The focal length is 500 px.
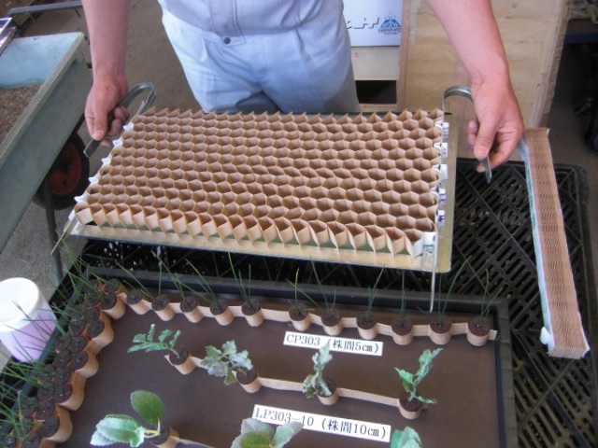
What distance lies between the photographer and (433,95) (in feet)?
6.07

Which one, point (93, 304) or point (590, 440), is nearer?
point (590, 440)

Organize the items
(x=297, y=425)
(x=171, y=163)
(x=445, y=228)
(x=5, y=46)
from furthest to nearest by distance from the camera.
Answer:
(x=5, y=46) → (x=171, y=163) → (x=445, y=228) → (x=297, y=425)

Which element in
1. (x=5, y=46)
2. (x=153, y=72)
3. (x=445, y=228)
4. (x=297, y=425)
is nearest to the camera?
(x=297, y=425)

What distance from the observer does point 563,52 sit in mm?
2404

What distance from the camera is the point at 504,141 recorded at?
87cm

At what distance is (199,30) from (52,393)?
78 cm

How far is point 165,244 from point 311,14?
0.58 meters

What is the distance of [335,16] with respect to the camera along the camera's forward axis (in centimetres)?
114

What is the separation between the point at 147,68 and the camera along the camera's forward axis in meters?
2.86

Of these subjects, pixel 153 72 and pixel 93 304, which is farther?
pixel 153 72

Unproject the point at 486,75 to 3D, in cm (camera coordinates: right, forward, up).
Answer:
(32, 87, 26)

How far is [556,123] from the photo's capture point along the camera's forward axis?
2152 mm

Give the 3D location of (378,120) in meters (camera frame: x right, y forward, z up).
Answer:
(0.16, 0.98, 0.20)

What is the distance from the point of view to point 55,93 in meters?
1.62

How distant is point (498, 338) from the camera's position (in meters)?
0.74

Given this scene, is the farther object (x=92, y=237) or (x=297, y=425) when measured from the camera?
(x=92, y=237)

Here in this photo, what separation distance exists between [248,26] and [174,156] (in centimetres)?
31

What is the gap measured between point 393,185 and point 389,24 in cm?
123

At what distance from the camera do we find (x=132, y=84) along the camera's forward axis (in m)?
2.78

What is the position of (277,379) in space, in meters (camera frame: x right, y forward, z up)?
(-0.03, 0.77, -0.24)

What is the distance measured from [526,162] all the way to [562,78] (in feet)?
5.67

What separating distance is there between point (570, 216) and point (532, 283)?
0.18m
